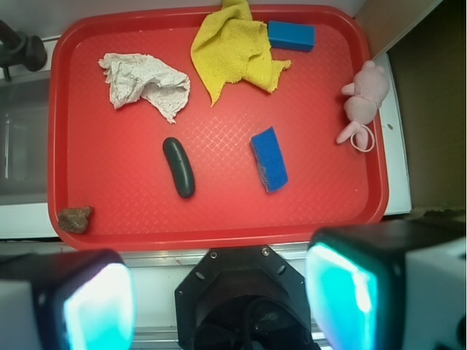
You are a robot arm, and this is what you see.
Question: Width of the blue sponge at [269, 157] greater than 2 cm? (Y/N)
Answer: Y

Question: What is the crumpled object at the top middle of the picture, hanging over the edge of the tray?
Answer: A yellow cloth

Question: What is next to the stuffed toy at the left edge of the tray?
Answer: The stuffed toy is at the right edge of the tray, not the left.

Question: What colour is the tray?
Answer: Red

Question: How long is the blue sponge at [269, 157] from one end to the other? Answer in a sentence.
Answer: My estimate is 7.0 cm.

